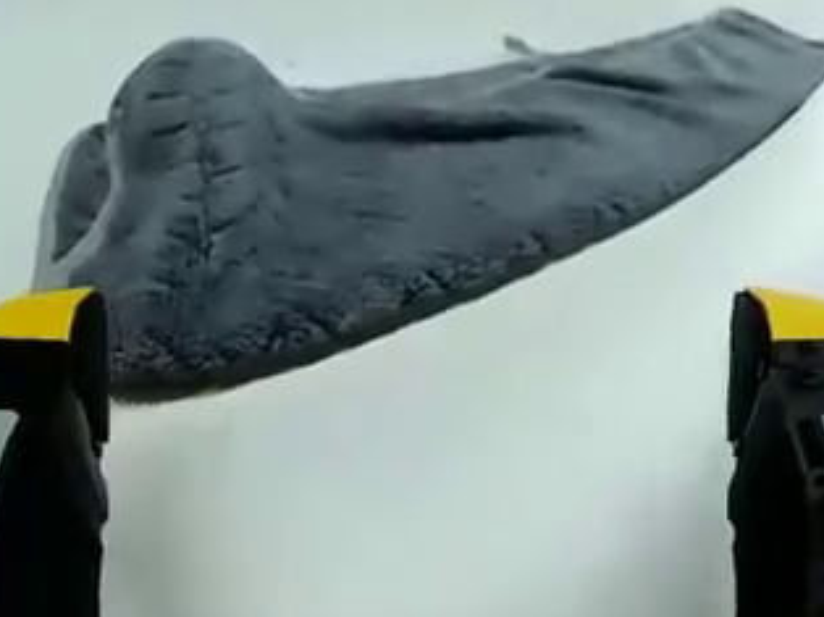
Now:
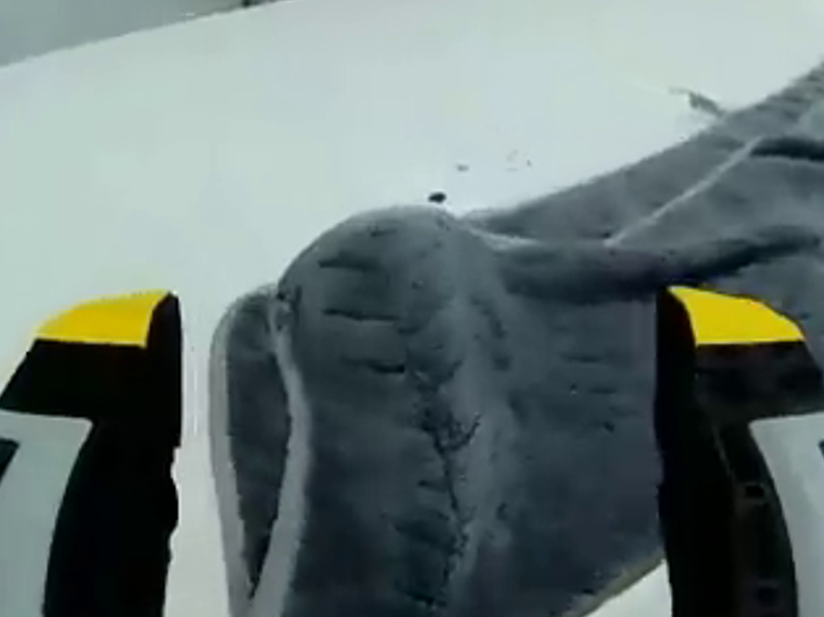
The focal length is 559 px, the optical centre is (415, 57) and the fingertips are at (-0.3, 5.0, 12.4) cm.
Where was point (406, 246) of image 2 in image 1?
[214, 54]
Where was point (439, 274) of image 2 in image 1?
[234, 73]
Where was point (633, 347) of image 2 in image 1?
[395, 172]
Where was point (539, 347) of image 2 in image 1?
[313, 160]
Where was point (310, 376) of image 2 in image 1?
[127, 155]
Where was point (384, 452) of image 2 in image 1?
[165, 184]
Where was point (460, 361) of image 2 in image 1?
[235, 124]
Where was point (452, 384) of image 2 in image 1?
[223, 134]
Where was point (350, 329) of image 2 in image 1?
[160, 105]
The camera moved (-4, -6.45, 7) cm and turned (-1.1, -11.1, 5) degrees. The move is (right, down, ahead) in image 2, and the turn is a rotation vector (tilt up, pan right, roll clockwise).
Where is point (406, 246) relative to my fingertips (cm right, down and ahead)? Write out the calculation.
In image 1: (214, 54)
Lens distortion: small
With the camera's turn undone = (214, 54) rotated by (1.1, 11.1, -5) degrees = (330, 56)
Shift in y = 56 − 246 = -190 px
Pixels from centre = 56 − 57 = -1 px
Depth = (focal length × move down − pixels from centre × move ahead) ÷ shift = (559 × (-6.45) − (-1) × 7) ÷ (-190) = (-3605.55 − (-7)) ÷ (-190) = -3598.55 ÷ (-190) = 18.9 cm
Right of the camera ≈ -0.3 cm
Down from the camera ≈ 6.7 cm
From the fingertips = (right, down, depth) − fingertips = (-0.3, 6.7, 18.9) − (-0.3, 5.0, 12.4) = (0.0, 1.7, 6.5) cm
Between the fingers? no
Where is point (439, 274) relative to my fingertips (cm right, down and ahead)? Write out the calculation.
In image 1: (234, 73)
Lens distortion: small
With the camera's turn undone = (234, 73) rotated by (1.1, 11.1, -5) degrees = (349, 72)
Shift in y = 72 − 274 = -202 px
Pixels from centre = 72 − 57 = 15 px
Depth = (focal length × move down − pixels from centre × move ahead) ÷ shift = (559 × (-6.45) − 15 × 7) ÷ (-202) = (-3605.55 − 105) ÷ (-202) = -3710.55 ÷ (-202) = 18.4 cm
Right of the camera ≈ 0.9 cm
Down from the camera ≈ 7.6 cm
From the fingertips = (right, down, depth) − fingertips = (0.9, 7.6, 18.4) − (-0.3, 5.0, 12.4) = (1.2, 2.6, 6.0) cm
Between the fingers? no
